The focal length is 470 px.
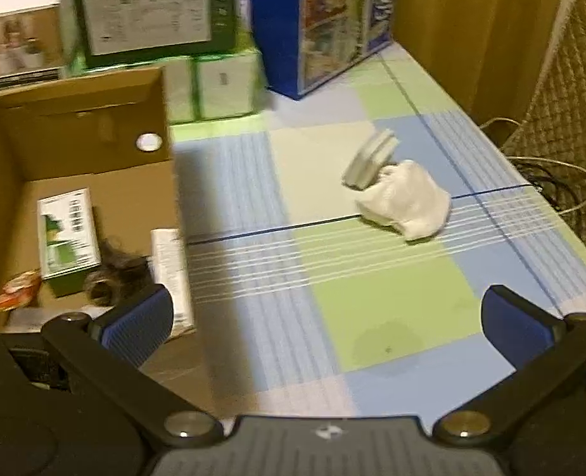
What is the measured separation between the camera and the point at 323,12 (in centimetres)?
60.3

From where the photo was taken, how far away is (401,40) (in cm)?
86.0

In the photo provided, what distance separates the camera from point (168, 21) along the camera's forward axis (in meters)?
0.51

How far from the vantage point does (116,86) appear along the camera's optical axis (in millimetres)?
465

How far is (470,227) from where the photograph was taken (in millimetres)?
494

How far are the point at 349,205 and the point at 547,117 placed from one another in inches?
27.73

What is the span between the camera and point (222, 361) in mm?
383

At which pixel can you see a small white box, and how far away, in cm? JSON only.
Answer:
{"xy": [18, 35], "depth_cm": 49.4}

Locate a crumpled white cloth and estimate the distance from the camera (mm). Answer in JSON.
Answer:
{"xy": [408, 200], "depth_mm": 467}

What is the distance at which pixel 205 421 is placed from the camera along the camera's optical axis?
0.216ft

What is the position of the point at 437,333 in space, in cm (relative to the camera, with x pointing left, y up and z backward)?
(-12.6, -8.8, -40.1)

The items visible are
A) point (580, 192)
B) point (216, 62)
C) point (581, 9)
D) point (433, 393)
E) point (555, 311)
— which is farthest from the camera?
point (580, 192)

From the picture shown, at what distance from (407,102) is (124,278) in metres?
0.48

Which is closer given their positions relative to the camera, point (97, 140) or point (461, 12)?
point (97, 140)

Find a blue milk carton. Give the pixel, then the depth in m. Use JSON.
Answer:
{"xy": [335, 4], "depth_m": 0.613}

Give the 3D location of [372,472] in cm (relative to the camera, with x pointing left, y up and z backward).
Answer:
(-0.9, -3.1, -5.5)

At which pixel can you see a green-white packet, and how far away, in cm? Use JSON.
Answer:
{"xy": [67, 228], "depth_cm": 43.3}

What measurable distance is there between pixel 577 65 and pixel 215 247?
84.4cm

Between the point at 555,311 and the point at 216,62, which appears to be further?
the point at 216,62

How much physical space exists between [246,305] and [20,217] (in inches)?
11.33

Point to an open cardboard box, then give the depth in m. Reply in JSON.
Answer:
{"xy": [44, 178], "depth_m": 0.523}

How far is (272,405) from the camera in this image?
35.6cm
